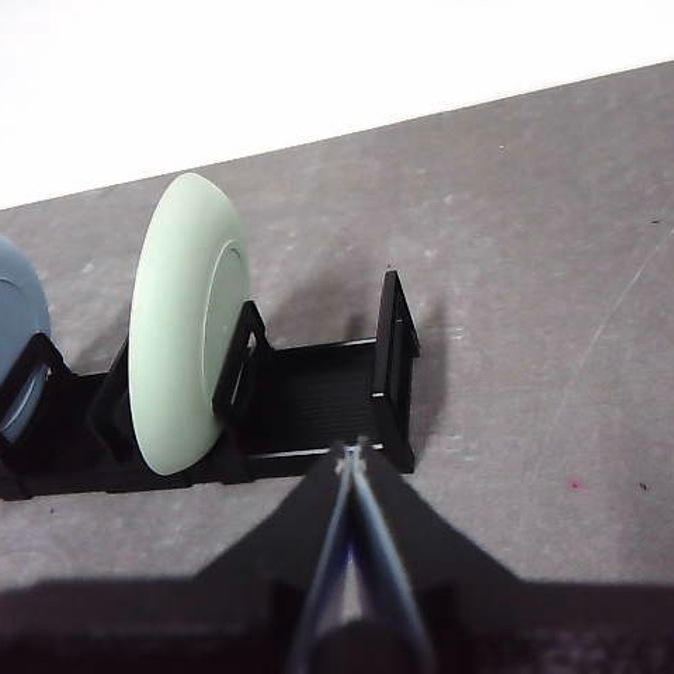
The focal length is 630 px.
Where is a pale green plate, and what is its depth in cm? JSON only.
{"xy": [193, 281], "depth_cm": 35.4}
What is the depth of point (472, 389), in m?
0.454
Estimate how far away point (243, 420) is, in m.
0.451
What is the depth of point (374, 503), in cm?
10.0
